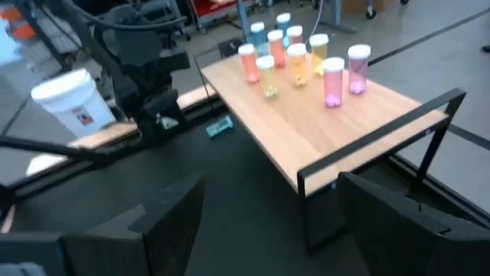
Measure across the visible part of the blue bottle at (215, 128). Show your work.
Actual span ~ 6.7 cm
Endpoints: (207, 133), (231, 120)
Span in the image = sqrt((231 - 207)**2 + (133 - 120)**2) = 27 px
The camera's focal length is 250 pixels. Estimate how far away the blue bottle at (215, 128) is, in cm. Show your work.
Depth = focal length * actual span / span in the image = 250 * 6.7 / 27 = 62.0 cm
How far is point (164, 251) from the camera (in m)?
0.068
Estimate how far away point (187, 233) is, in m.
0.085
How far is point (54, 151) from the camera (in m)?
0.542
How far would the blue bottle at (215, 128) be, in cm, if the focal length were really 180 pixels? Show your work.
Depth = focal length * actual span / span in the image = 180 * 6.7 / 27 = 44.7 cm
